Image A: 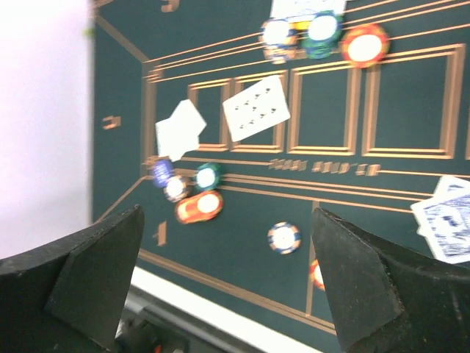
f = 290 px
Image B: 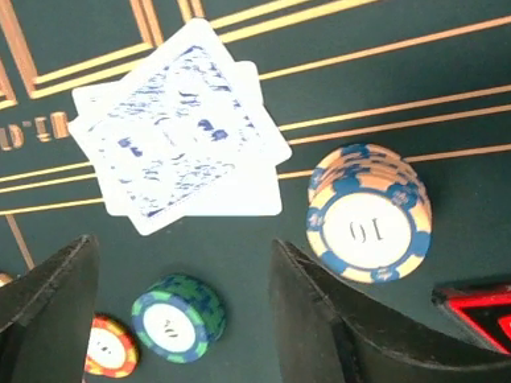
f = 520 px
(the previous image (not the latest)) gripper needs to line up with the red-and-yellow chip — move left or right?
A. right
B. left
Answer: A. right
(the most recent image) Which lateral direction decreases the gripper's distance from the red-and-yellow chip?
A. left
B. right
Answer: A. left
